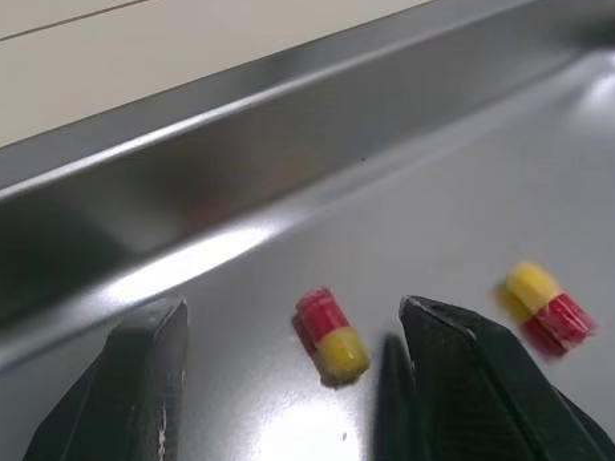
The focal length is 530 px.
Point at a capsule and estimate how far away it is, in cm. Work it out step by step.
Position in the image: (340, 356)
Edge pixels: (304, 295), (353, 379)
Apparent size = sqrt((353 - 304)^2 + (379 - 295)^2) = 97 px
Actual size: about 1.9 cm
Distance from the camera = focal length * actual size / apparent size = 530 * 1.9 / 97 = 10.4 cm
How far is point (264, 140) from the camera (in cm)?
11.2
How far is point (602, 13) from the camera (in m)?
0.155
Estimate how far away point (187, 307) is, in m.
0.106
